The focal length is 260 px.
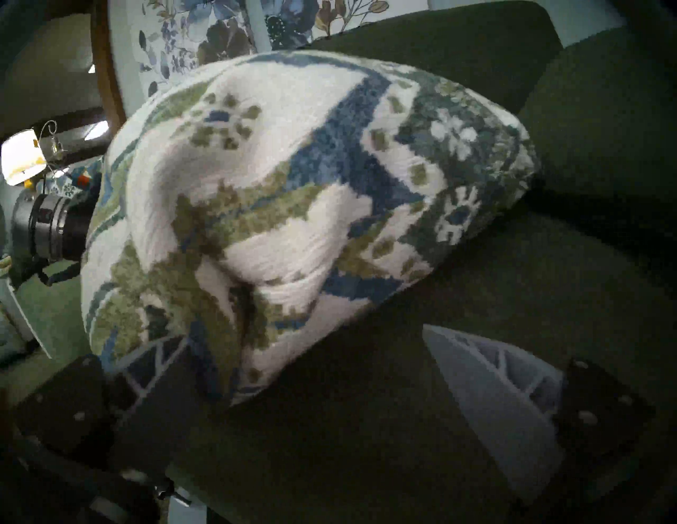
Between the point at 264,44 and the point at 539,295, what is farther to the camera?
the point at 264,44

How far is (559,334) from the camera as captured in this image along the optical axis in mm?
129

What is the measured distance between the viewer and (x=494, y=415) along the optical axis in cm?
6.3

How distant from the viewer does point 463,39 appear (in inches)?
17.36

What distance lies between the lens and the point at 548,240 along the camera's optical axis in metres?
0.213

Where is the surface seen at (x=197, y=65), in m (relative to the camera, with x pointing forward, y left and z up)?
(1.060, 0.652, 0.927)

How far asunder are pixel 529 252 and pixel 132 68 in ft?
6.736

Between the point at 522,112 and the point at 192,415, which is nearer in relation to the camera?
the point at 192,415

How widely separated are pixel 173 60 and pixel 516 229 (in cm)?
163.2

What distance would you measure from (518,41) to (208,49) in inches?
48.70

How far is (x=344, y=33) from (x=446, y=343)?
76.8 centimetres

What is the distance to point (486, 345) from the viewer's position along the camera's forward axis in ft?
0.248

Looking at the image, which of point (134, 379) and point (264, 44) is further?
point (264, 44)

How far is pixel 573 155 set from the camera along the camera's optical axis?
18.7 cm

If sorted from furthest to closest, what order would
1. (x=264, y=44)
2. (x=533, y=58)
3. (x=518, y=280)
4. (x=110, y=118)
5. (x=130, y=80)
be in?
(x=110, y=118)
(x=130, y=80)
(x=264, y=44)
(x=533, y=58)
(x=518, y=280)

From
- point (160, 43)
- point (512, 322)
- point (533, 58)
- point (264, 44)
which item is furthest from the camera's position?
point (160, 43)

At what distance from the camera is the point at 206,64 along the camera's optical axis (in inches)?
41.00

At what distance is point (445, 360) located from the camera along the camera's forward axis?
8.7 centimetres

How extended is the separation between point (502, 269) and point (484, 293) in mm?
37

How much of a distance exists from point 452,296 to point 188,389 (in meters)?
0.178

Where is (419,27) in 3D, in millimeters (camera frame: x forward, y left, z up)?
(480, -189, 513)

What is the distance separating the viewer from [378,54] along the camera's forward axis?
1.716ft

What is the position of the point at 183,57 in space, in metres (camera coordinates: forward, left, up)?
(1.058, 0.736, 0.994)
